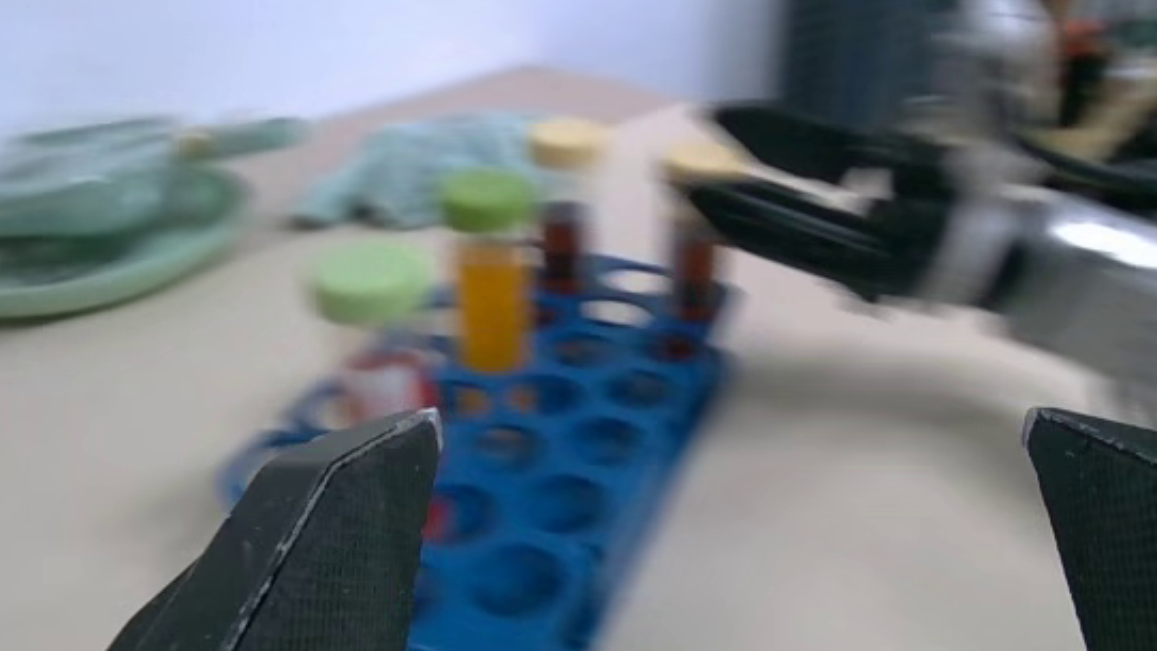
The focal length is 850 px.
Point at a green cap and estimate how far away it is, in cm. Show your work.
Pixel: (483, 201)
Endpoints: (440, 200), (534, 200)
Apparent size = 534 - 440 = 94 px
Physical size ≈ 3.3 cm
Distance = focal length × physical size / apparent size = 850 × 3.3 / 94 = 29.8 cm
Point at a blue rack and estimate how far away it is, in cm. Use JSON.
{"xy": [564, 449], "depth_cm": 29.9}
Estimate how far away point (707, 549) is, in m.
0.317
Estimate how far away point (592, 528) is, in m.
0.270
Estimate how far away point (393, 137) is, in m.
0.578
